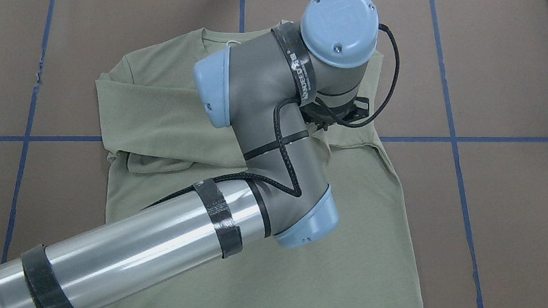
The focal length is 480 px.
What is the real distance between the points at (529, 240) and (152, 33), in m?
0.815
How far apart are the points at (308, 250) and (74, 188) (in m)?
0.431
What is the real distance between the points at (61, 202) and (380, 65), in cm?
66.3
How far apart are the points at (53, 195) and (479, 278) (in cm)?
75.4
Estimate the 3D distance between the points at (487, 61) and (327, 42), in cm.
66.2
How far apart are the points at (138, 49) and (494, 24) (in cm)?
73.5
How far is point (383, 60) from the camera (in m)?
0.961
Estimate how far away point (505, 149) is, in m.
0.896
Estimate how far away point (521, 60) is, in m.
0.973
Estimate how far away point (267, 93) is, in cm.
48.5
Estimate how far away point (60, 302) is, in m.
0.425
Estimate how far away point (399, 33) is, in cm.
98.3
